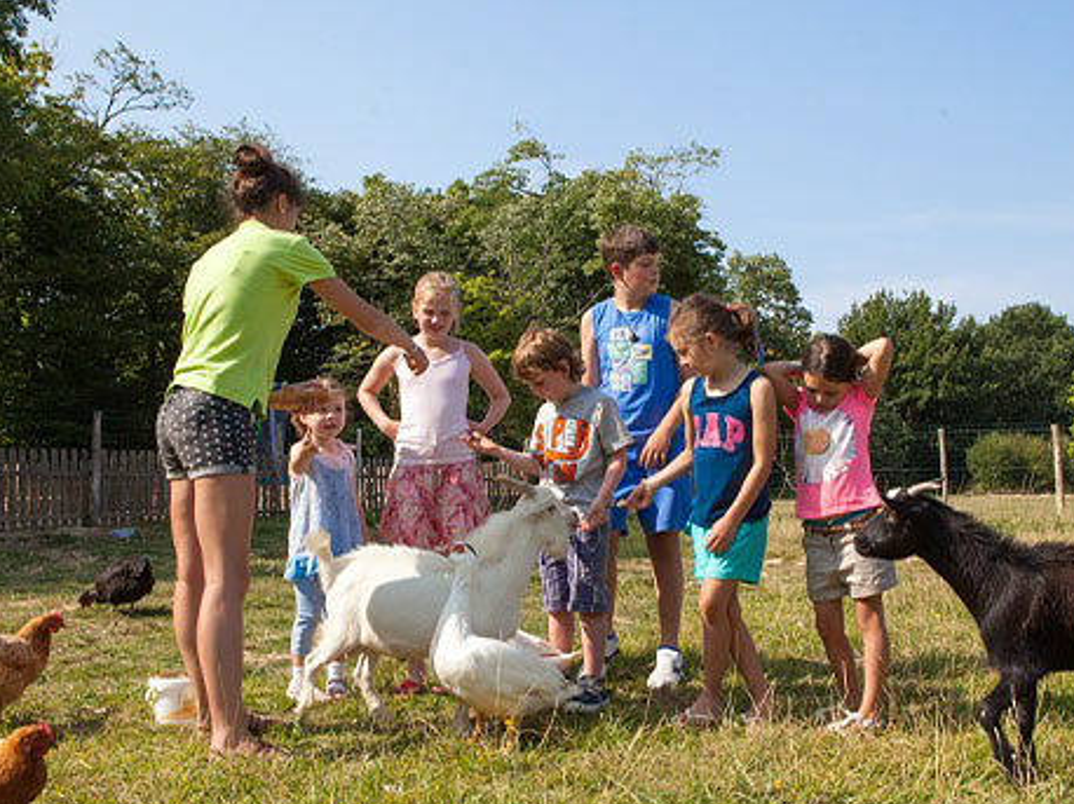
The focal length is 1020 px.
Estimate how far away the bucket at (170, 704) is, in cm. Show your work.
Opposite edges: (145, 700), (195, 700)
True span ≈ 20.4 cm
Span in pixels = 195 - 145 = 50 px
Distance = focal length · true span / span in pixels = 1020 · 20.4 / 50 = 416.2 cm
